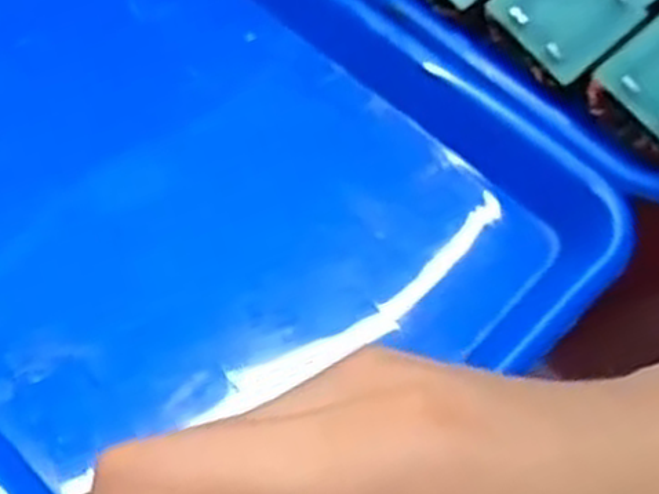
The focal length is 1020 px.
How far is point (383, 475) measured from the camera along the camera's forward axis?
0.446 feet

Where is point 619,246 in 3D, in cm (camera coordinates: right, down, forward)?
(10.5, -0.1, 39.8)

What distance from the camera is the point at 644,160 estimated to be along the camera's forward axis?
1.386 feet

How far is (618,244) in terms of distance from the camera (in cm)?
39.8

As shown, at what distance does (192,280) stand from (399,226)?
0.284 ft

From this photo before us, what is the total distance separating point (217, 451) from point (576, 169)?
0.299 m

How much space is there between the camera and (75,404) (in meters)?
0.374

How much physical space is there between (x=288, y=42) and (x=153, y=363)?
6.27 inches

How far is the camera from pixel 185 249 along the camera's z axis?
16.60 inches

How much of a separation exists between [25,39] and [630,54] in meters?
0.259

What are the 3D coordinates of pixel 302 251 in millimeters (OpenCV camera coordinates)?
(-12, 2, 420)

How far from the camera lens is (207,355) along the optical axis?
0.391m

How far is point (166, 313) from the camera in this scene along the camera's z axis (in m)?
0.402

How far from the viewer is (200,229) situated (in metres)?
0.429

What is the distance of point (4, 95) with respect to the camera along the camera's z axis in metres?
0.437

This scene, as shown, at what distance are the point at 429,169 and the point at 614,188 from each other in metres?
0.074

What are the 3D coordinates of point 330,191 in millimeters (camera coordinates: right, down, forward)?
(0, -24, 441)
